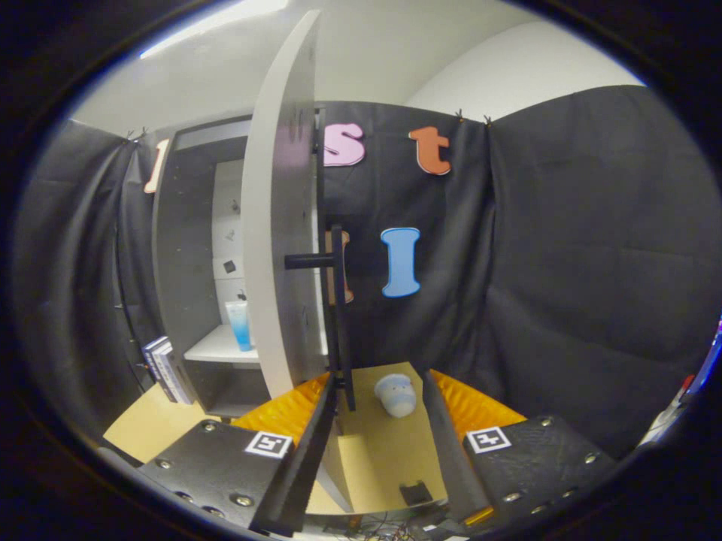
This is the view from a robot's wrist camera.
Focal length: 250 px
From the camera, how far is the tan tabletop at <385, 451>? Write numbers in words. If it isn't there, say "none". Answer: fifty centimetres
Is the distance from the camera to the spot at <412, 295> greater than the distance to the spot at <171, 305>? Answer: yes
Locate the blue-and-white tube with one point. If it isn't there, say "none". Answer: <240, 324>
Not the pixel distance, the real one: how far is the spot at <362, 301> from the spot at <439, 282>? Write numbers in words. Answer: thirty-five centimetres
